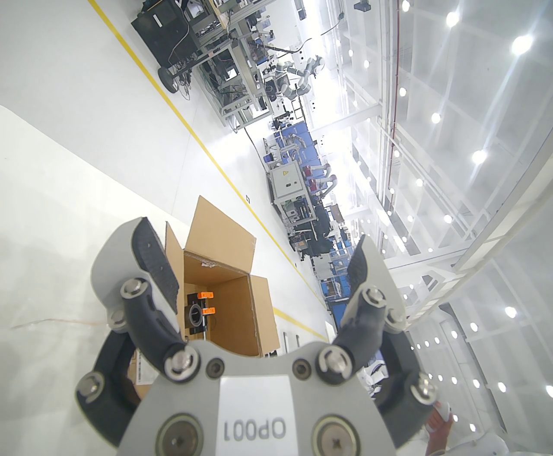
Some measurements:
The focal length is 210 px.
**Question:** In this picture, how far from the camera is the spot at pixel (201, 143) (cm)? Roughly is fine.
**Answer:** I'd estimate 243 centimetres.

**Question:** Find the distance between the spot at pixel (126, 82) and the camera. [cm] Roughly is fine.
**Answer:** The camera is 150 centimetres from the spot at pixel (126, 82).

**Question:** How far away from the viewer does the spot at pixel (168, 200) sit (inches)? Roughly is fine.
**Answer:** About 62 inches from the camera.

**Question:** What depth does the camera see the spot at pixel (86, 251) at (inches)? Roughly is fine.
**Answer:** Somewhere near 15 inches.

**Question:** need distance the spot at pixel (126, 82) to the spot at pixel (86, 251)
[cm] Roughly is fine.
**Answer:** Approximately 174 centimetres.

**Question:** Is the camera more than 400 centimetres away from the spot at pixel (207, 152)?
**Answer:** nope

